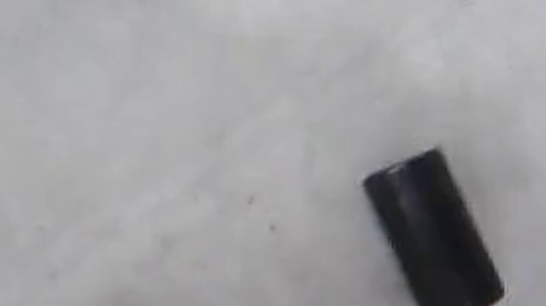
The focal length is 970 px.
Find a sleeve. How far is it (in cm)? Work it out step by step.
Position in the image: (434, 237)
Endpoints: (396, 256), (473, 221)
Apparent size = √((473 − 396)² + (256 − 221)²) = 85 px
Actual size ≈ 2.0 cm
Depth = focal length × actual size ÷ apparent size = 970 × 2.0 ÷ 85 = 22.8 cm
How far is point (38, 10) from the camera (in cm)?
20.4
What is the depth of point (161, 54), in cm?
21.2
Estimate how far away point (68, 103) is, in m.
0.20
